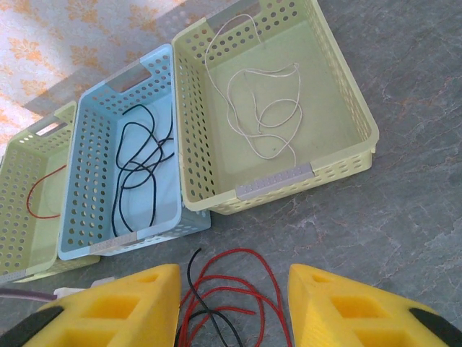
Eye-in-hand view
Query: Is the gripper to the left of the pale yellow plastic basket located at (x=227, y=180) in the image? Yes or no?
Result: No.
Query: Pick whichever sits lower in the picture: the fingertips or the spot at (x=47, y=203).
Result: The fingertips.
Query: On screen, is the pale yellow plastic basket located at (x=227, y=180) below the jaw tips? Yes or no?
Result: No.
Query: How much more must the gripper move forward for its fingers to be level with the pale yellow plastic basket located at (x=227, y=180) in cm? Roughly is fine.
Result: Approximately 28 cm.
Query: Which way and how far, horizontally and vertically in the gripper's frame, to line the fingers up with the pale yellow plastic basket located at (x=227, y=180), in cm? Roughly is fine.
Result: 1 cm to the left; 11 cm down.
